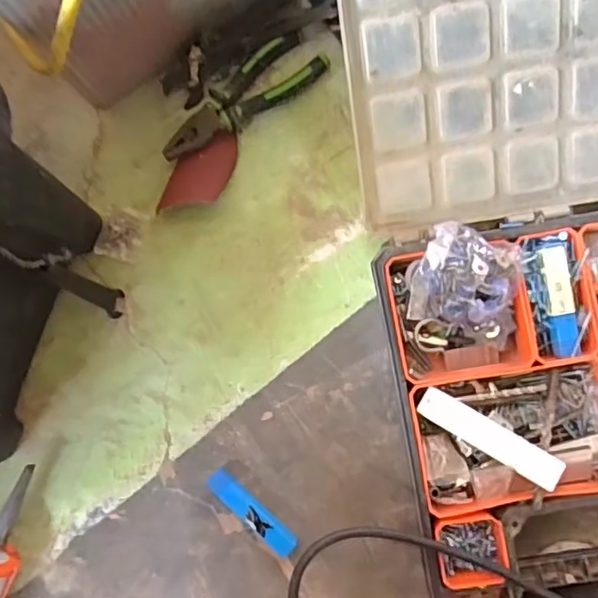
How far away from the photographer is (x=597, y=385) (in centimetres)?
49.0

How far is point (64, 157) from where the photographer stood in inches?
22.94

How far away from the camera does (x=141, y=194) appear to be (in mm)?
581

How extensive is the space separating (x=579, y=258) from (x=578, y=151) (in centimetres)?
9.0

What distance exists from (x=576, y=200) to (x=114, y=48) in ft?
1.36

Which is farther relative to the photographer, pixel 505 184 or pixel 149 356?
pixel 149 356

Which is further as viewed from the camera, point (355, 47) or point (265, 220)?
point (265, 220)

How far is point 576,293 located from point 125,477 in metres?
0.43

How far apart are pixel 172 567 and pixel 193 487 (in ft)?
0.24

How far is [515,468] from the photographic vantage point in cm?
46.8

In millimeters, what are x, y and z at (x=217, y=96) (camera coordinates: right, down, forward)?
(-77, -191, 559)

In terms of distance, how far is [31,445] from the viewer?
0.56 meters

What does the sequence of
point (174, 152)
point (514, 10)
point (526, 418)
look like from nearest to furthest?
point (514, 10) → point (526, 418) → point (174, 152)

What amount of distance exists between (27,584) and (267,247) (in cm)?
38.5

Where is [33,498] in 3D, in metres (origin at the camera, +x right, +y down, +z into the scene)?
(-0.248, 0.187, 0.550)

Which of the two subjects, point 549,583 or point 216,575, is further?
point 216,575

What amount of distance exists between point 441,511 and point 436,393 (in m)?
0.10

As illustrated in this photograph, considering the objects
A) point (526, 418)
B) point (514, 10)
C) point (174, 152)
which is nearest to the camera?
point (514, 10)

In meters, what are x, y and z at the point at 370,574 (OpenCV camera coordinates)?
(0.064, 0.248, 0.529)

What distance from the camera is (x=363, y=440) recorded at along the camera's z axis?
0.54 meters

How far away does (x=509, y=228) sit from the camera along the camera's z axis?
497 mm

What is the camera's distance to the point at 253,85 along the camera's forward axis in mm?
574

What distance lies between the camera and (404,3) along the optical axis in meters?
0.45
